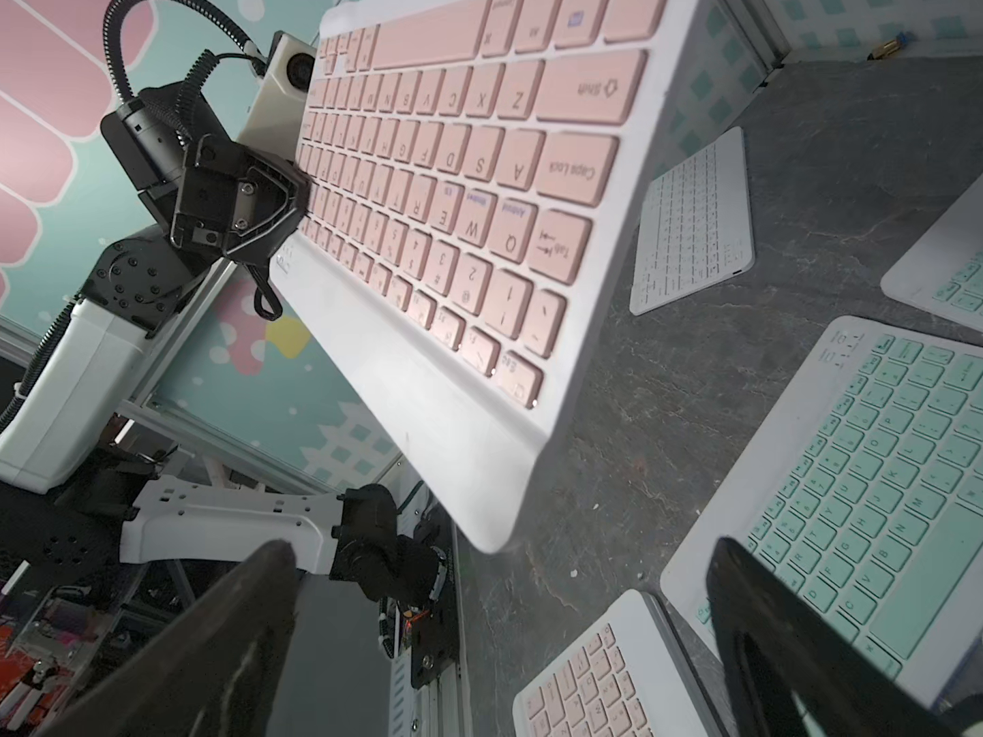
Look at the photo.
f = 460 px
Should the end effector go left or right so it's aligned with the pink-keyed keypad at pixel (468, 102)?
left
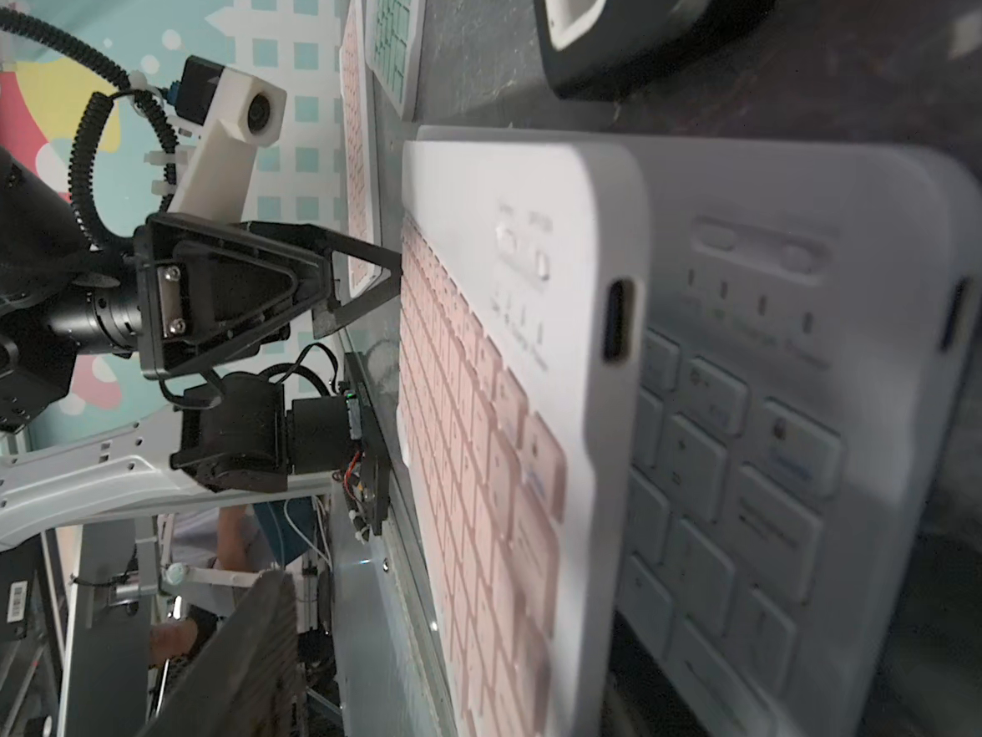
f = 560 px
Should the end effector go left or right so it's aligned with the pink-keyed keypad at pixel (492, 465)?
right
